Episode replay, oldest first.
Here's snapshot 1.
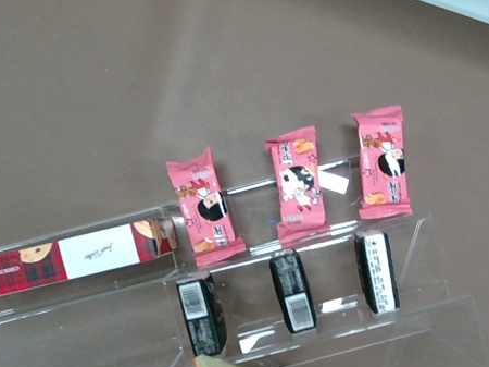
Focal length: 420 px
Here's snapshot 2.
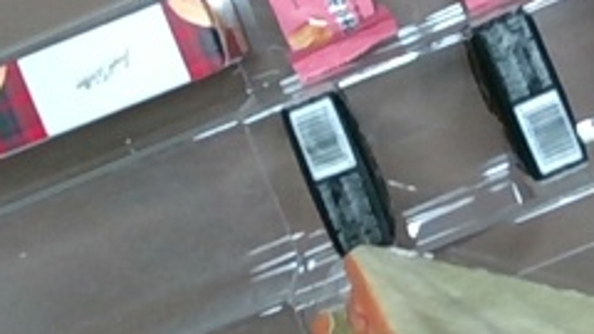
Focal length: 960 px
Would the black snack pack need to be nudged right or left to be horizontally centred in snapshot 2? Left
